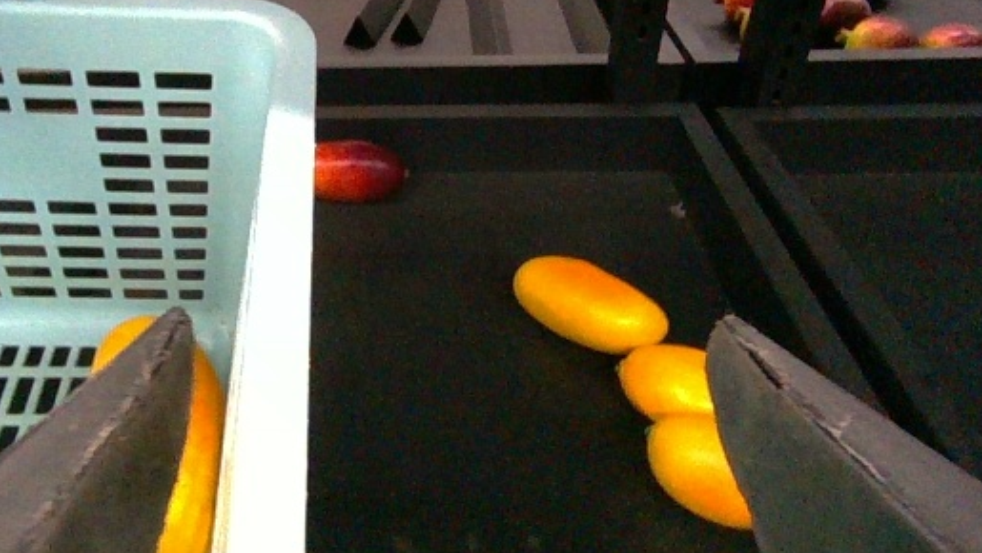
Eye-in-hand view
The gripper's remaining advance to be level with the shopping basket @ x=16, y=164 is 0.235 metres.
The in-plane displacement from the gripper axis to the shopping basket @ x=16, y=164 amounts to 0.183 metres left and 0.108 metres down.
